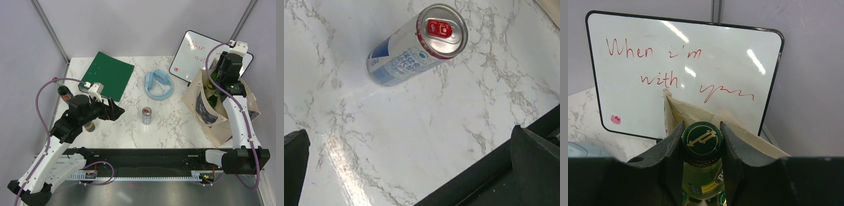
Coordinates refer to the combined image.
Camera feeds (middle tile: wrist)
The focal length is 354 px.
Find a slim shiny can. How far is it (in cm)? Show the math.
Location: (416, 45)
Endpoints: (405, 24), (428, 70)
Apparent size = sqrt((428 - 405)^2 + (70 - 24)^2) = 51 px
Actual size ≈ 4.9 cm
Distance = focal length * actual size / apparent size = 354 * 4.9 / 51 = 34.0 cm
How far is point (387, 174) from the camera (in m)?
0.41
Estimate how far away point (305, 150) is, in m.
0.15
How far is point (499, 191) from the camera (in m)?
0.48
